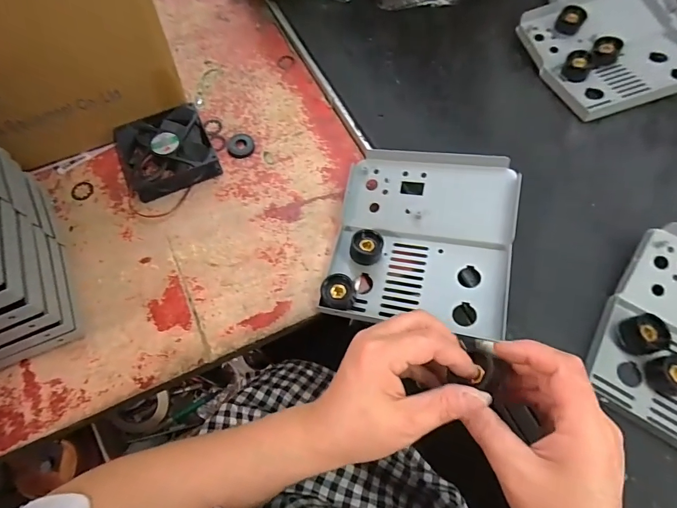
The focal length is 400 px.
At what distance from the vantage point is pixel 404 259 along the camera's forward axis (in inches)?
15.09

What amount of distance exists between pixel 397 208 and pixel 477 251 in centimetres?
8.4

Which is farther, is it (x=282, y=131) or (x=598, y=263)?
(x=282, y=131)

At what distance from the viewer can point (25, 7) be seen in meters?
0.370

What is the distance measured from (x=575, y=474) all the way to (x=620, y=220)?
0.927ft

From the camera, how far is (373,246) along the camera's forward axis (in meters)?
0.381

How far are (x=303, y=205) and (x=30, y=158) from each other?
28.4 centimetres

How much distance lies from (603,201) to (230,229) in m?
0.374

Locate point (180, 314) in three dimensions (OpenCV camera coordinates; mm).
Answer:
(-146, 56, 360)

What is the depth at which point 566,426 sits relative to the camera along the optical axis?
218 mm

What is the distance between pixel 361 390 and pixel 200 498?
0.125 meters

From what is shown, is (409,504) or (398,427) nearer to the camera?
(398,427)

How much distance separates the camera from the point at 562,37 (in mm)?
522

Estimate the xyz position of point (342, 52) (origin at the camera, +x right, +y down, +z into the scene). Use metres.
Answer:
(0.003, -0.254, 0.507)

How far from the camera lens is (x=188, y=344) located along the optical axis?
13.82 inches

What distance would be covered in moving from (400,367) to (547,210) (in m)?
0.266

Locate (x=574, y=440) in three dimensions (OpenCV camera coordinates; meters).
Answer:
(0.121, 0.096, 0.215)

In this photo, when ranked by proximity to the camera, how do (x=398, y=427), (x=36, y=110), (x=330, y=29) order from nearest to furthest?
(x=398, y=427)
(x=36, y=110)
(x=330, y=29)

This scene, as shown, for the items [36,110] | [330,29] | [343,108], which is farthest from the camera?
[330,29]

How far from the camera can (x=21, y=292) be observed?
0.267m

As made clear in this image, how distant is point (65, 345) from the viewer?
1.094 feet

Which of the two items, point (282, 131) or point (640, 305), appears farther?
point (282, 131)

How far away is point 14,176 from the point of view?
31.0 cm
